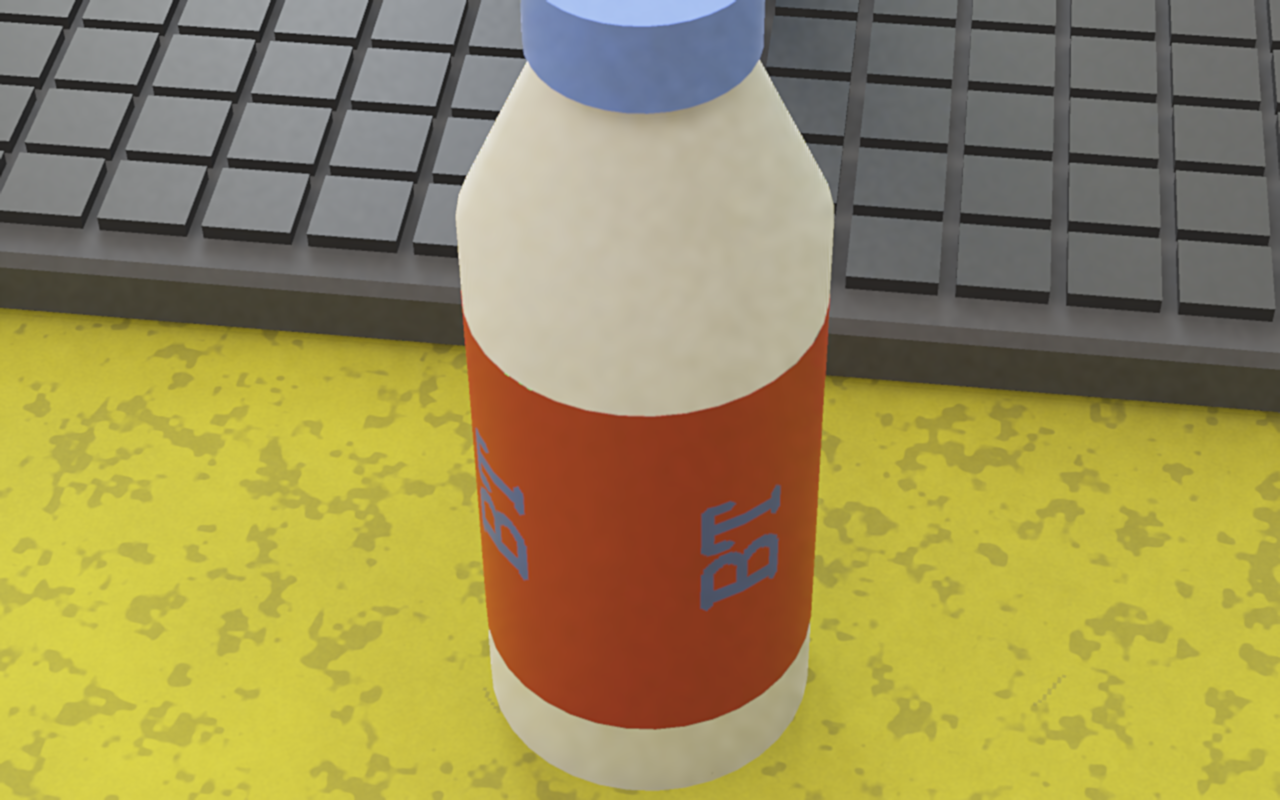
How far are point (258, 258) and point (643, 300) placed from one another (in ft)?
0.492

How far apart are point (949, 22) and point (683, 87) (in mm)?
200

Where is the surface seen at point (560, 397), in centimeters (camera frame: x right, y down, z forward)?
(-1.0, 0.0, 33.2)

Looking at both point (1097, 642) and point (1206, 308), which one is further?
point (1206, 308)

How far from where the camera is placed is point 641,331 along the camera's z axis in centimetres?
32.1

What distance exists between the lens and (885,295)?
445 mm

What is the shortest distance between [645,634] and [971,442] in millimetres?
99

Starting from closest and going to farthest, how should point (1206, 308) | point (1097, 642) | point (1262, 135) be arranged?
point (1097, 642) → point (1206, 308) → point (1262, 135)

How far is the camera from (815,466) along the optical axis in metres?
0.362

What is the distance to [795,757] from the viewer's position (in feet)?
1.287

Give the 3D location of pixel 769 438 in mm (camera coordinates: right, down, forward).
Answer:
(17, 5, 343)

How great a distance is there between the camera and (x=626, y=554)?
350 mm

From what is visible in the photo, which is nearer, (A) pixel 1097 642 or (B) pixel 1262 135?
(A) pixel 1097 642

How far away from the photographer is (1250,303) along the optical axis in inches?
17.25

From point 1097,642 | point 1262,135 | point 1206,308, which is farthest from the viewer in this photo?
point 1262,135

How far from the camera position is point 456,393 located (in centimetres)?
44.9

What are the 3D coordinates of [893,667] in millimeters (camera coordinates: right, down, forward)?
(40, 42, 404)

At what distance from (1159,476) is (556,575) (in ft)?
0.409

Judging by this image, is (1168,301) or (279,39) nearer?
(1168,301)

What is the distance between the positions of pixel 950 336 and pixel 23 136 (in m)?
0.176

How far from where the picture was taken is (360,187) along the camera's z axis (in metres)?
0.462

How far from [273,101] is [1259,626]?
8.05 inches

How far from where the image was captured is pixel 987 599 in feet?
1.359
